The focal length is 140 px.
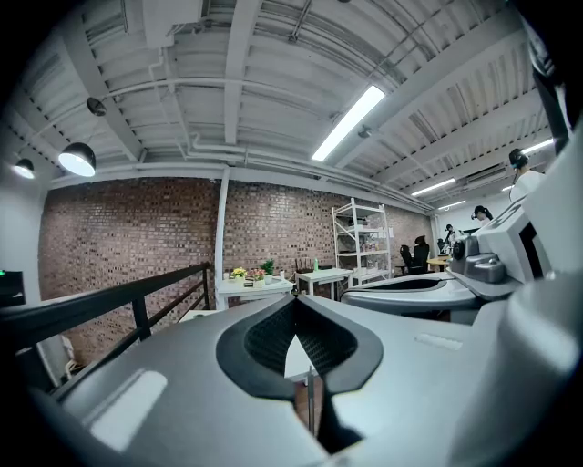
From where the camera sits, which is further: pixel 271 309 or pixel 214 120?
pixel 214 120

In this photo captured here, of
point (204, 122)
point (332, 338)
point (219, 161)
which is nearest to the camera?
point (332, 338)

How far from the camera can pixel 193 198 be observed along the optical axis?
6.613 feet

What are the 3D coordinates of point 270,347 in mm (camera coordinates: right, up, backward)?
(-14, -72, -72)

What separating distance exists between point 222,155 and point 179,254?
1.75 meters

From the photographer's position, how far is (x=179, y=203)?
6.289 ft

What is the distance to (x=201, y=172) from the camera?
2.06 m

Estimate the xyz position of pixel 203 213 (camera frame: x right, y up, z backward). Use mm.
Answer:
(-1478, 327, -2044)

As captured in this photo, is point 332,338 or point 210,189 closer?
point 332,338

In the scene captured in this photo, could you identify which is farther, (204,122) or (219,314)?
(204,122)

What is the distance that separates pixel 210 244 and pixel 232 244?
0.36 m

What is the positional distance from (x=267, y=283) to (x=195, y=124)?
2.55m

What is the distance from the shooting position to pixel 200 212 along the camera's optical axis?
79.96 inches

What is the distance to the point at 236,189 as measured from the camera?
228.3cm

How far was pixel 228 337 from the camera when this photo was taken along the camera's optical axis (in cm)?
5.4

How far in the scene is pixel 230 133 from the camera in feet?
5.42

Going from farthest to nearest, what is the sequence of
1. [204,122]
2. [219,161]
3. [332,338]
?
[219,161] > [204,122] > [332,338]

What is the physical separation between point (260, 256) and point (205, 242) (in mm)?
943

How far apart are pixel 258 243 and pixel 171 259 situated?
145.9cm

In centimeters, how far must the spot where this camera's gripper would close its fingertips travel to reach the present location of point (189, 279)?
235.2

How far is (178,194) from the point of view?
6.299ft

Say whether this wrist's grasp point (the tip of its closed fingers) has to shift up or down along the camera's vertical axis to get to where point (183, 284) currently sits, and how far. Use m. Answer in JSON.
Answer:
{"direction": "down", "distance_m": 0.716}

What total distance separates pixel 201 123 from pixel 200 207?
134.7 centimetres

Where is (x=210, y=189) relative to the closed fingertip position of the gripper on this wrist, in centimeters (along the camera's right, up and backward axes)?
(-143.6, 83.0, -203.1)

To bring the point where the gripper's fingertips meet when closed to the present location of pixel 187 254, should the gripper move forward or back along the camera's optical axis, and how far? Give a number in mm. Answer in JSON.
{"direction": "forward", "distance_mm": 1749}

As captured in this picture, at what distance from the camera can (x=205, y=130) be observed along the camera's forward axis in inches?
65.82

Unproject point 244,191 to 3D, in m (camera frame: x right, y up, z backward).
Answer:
(-0.854, 0.743, -2.324)
